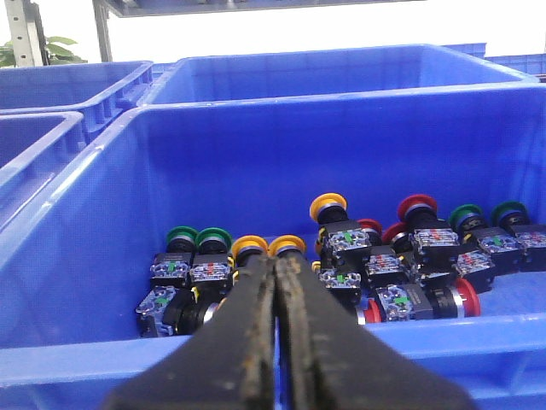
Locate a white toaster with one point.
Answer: No white toaster in this image
Please report the distance between the lens and the point at <351, 149>. Use mm.
Answer: 433
